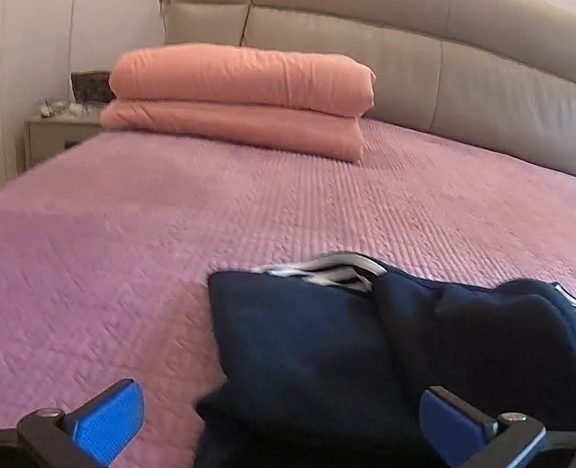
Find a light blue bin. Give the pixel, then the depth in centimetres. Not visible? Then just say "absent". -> absent
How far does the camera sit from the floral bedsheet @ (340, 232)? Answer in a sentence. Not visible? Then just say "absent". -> absent
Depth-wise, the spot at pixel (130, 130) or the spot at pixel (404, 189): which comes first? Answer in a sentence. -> The nearer one is the spot at pixel (404, 189).
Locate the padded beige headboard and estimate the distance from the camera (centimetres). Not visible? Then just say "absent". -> (497, 51), 142.0 cm
